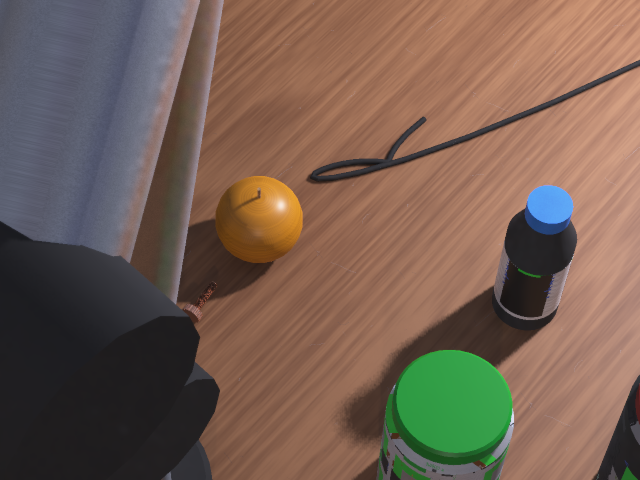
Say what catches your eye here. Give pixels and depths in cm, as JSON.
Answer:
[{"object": "bottle", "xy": [535, 260], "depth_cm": 113.3}]

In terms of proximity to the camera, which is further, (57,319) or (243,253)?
(243,253)

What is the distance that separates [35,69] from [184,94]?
164 millimetres

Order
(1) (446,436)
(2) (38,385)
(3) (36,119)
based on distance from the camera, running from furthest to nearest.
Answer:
(1) (446,436) > (3) (36,119) > (2) (38,385)

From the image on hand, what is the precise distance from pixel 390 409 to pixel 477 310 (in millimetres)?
184

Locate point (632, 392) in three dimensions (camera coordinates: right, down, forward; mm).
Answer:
(189, 92, 1039)

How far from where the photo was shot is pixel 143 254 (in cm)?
84.2

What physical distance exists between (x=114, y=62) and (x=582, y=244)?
69.2 centimetres

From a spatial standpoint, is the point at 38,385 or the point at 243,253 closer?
the point at 38,385

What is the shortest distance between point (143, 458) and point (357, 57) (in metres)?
0.474

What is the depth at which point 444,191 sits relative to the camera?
4.164 feet

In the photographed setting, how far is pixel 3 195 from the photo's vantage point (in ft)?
1.963

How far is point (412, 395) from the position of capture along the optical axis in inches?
40.94

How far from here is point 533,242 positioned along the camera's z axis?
1.126m

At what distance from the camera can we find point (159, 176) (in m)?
0.800

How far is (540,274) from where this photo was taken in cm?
114.4

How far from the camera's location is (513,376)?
1188mm

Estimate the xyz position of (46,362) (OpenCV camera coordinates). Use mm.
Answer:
(-90, 41, 567)
